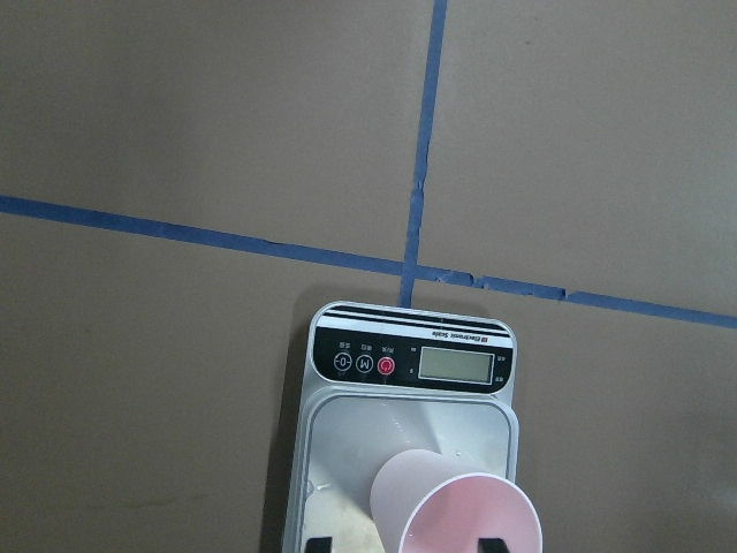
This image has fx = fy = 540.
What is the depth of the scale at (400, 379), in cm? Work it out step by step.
Actual size ~ 14.8 cm
Edges: (299, 425), (516, 451)
Apparent size = sqrt((516 - 299)**2 + (451 - 425)**2) = 219 px
Depth = focal length * actual size / apparent size = 540 * 14.8 / 219 = 36.5 cm
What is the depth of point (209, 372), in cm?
34.4
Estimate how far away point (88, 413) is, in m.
0.326
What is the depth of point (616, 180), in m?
0.427
